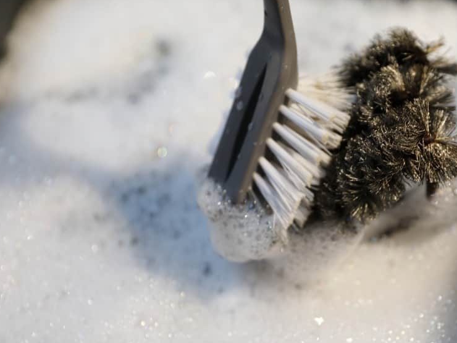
The white bristle at (x=302, y=148) has a width of 27 millimetres.
